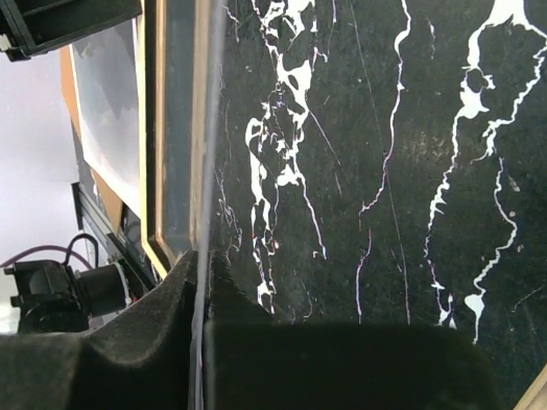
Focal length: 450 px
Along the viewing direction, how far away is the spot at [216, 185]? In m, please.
0.318 meters
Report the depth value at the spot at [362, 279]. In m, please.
0.213 meters
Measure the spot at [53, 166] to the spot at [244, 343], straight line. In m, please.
0.833 meters
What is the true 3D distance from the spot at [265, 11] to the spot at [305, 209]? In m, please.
0.103 meters
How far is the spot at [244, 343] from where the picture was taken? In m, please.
0.033 meters
